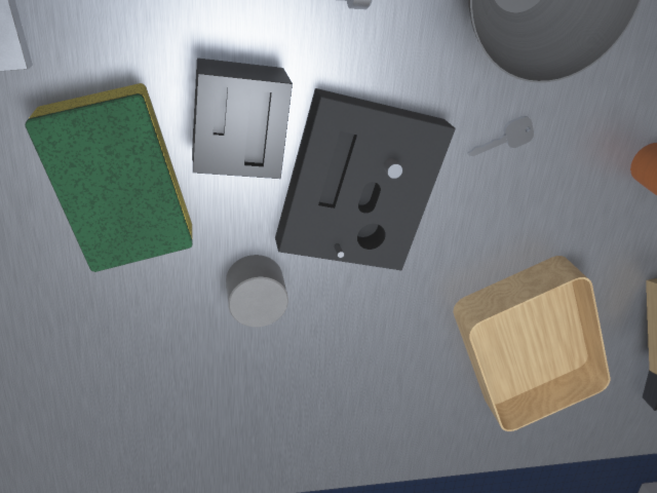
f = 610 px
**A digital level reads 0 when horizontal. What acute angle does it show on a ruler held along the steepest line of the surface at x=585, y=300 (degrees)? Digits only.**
90

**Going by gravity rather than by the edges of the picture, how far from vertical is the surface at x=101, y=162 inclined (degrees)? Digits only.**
90

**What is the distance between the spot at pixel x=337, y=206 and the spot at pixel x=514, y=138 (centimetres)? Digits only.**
15

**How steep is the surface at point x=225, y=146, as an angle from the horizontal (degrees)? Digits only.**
0

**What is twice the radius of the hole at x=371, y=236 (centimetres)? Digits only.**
2

